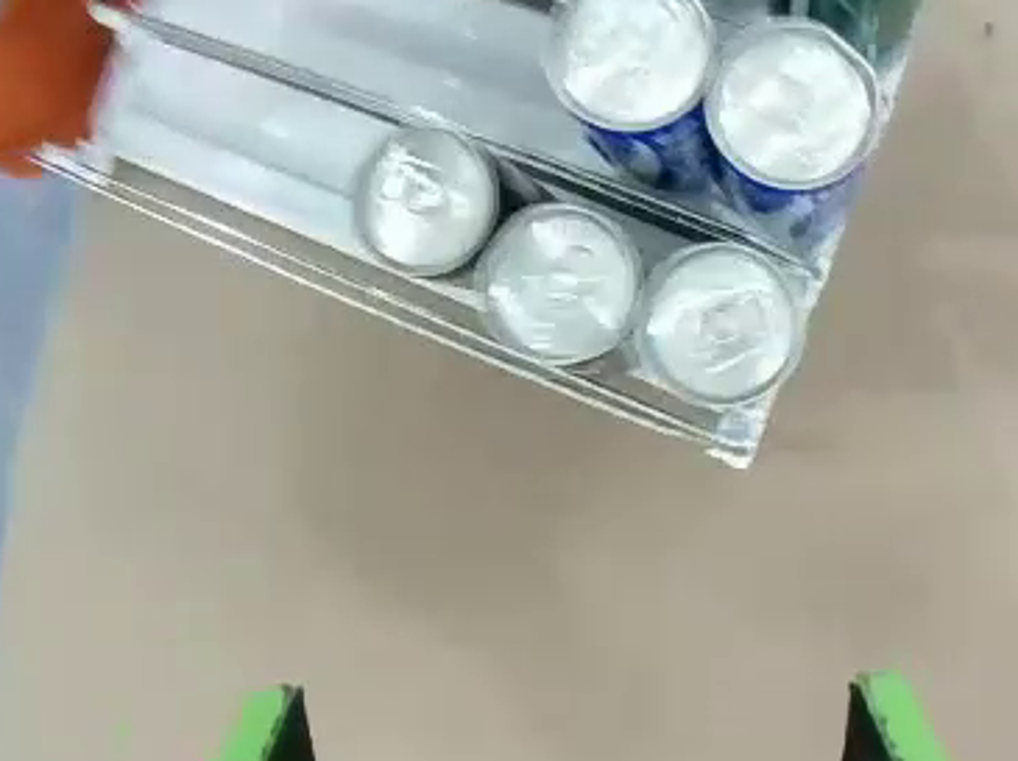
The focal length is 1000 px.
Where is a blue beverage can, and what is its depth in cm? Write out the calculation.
Location: (628, 57)
Edge pixels: (550, 79), (707, 79)
Size in the image = 707 - 550 = 157 px
True size ≈ 4.8 cm
Distance = focal length × true size / size in the image = 1000 × 4.8 / 157 = 30.6 cm
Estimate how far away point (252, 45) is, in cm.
46.6
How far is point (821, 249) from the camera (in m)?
0.420
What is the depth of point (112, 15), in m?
0.461
